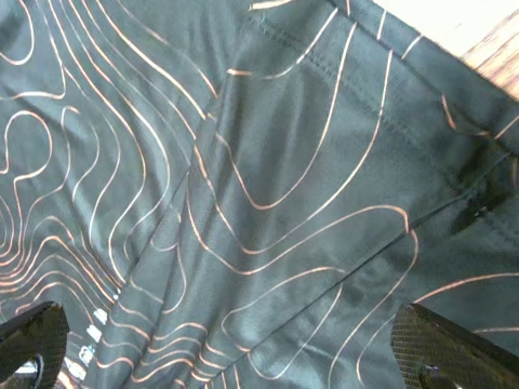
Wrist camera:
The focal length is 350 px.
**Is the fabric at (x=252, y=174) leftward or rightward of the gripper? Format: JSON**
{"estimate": "right"}

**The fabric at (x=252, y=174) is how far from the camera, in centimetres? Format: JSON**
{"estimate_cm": 16.4}

